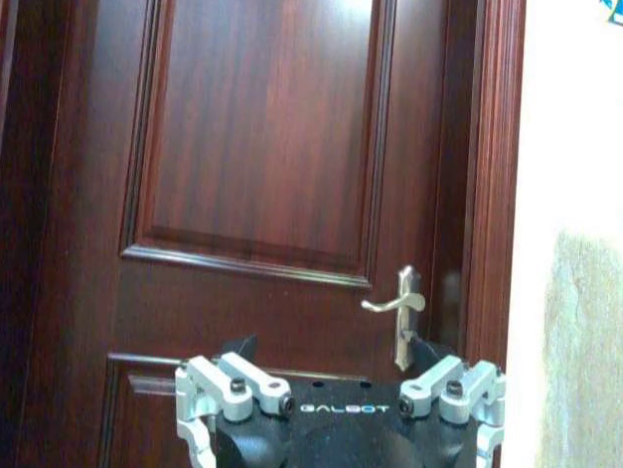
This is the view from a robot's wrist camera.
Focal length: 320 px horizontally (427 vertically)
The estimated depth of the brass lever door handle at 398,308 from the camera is 0.568 meters.
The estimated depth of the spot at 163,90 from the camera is 0.544 meters.
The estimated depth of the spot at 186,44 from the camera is 0.554 meters.
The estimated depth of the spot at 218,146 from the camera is 0.554 meters.
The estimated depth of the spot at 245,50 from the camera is 0.570 meters.
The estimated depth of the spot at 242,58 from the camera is 0.568 meters.
